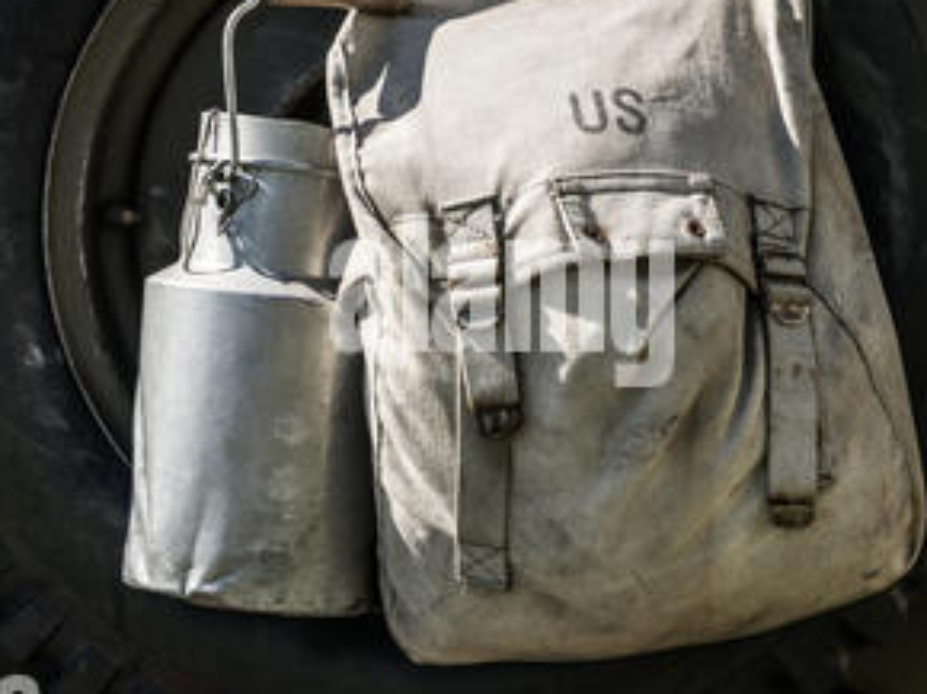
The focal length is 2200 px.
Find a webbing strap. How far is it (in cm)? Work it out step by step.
Pixel: (481, 394)
Edges: (474, 203), (487, 590)
Span in the image = sqrt((487 - 474)**2 + (590 - 203)**2) = 387 px
Physical span ~ 20.5 cm
Depth = focal length * physical span / span in the image = 2200 * 20.5 / 387 = 116.5 cm
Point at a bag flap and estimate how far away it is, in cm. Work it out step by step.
Pixel: (586, 87)
Edges: (337, 126), (810, 49)
Span in the image = sqrt((810 - 337)**2 + (126 - 49)**2) = 479 px
Physical span ~ 26.1 cm
Depth = focal length * physical span / span in the image = 2200 * 26.1 / 479 = 119.9 cm
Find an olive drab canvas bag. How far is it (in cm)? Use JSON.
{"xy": [618, 311], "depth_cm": 114.5}
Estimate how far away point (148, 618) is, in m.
1.304
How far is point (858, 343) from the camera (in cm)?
120.2
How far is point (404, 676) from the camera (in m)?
1.293
